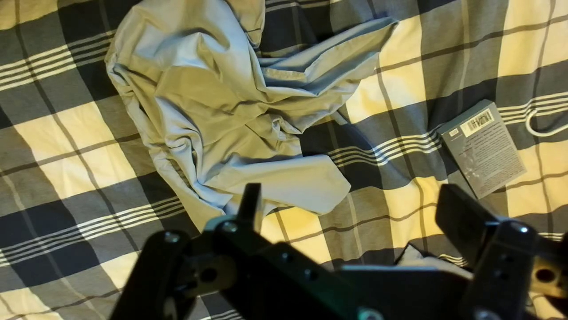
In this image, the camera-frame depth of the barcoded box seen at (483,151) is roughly 63 centimeters.
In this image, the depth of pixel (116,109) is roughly 59 centimeters.
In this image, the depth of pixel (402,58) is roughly 59 centimeters.
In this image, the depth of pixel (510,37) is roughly 58 centimeters.
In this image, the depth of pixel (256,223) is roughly 14 centimeters.
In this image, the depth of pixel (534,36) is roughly 58 centimeters.
